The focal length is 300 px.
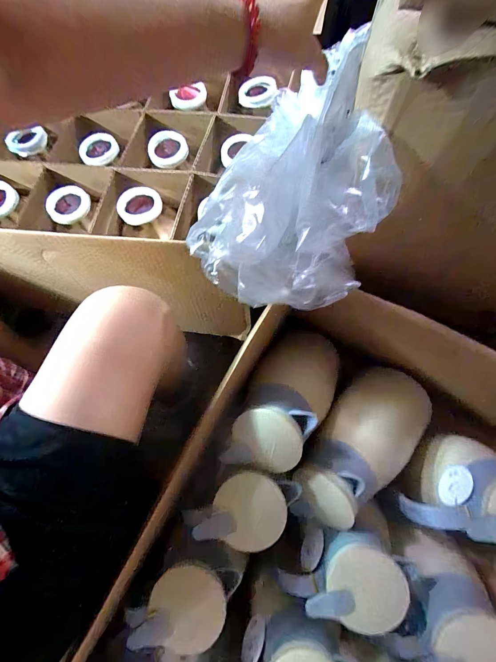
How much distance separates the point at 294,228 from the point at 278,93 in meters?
0.274

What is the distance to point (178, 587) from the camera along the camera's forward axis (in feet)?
1.118

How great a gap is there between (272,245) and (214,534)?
0.329m

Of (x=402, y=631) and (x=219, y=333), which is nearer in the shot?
(x=402, y=631)

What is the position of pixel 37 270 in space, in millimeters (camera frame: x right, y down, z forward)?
(-319, -91, 448)

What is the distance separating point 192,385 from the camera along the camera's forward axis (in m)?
0.693

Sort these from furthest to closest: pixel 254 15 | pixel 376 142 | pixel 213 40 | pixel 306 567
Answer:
pixel 306 567 → pixel 213 40 → pixel 254 15 → pixel 376 142

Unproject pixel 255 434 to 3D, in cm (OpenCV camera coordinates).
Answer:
(0.9, 12.1, 34.5)

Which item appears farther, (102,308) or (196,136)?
(196,136)

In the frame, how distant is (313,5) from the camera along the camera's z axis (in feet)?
1.066

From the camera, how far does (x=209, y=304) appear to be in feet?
1.494

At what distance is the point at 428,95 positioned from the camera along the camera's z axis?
216 mm

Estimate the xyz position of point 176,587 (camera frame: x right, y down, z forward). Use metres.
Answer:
(-0.083, 0.295, 0.340)

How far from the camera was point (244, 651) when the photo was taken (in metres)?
0.367

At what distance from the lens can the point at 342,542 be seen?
0.351m

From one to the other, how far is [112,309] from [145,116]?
331 mm

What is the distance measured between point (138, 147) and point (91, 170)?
107 millimetres

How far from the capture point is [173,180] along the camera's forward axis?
0.409 meters

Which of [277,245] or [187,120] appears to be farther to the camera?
[187,120]

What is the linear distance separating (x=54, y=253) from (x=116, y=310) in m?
0.172

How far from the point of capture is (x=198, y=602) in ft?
1.105

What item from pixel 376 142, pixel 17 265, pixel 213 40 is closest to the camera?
pixel 376 142

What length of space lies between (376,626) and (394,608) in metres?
0.028
